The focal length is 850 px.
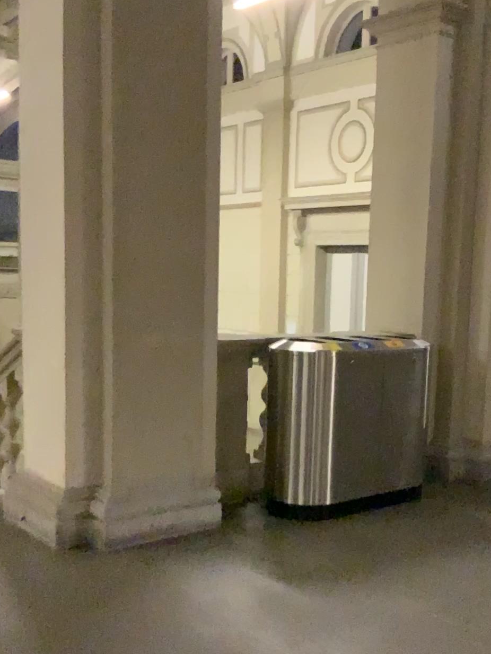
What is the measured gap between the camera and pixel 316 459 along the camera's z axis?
4698 mm

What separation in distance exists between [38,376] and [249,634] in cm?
185

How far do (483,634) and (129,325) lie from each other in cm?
221

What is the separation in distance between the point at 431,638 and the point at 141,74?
294 centimetres

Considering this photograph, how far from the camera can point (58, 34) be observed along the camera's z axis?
4256 millimetres

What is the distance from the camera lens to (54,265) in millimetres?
4279

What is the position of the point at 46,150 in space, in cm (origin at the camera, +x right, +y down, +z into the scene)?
(-97, -87, 428)

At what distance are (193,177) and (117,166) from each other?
434 millimetres

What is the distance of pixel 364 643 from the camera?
320 centimetres

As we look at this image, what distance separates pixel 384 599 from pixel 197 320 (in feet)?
5.77

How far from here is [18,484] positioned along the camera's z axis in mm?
4638

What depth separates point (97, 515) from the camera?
427cm

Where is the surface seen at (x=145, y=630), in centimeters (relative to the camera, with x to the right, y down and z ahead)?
(-39, 119, 329)

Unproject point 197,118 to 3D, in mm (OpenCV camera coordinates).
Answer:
(-246, -1079, 4481)

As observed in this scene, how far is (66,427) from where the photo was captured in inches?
169

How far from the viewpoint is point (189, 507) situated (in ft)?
14.9

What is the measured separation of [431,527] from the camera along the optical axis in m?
4.74
